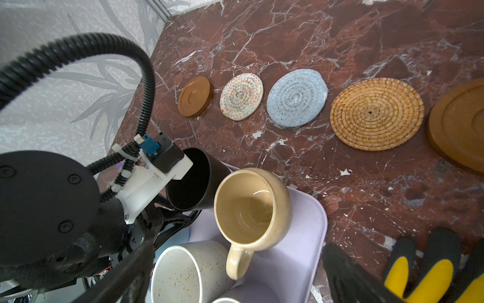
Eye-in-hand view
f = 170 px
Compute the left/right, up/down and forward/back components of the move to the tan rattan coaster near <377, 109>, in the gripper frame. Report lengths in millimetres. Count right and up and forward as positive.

[+206, +29, +180]

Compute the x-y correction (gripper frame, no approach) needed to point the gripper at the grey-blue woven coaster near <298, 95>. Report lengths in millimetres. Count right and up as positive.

[+117, +36]

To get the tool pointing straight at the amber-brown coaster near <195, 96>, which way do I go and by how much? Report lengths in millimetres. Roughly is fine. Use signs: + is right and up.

[-99, +10]

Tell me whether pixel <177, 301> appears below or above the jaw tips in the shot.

below

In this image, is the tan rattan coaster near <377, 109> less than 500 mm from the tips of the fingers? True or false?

true

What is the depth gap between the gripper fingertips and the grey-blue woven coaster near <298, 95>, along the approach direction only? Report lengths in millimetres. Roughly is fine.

255

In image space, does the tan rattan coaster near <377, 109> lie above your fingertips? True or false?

true

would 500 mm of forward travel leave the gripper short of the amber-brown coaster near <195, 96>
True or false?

false

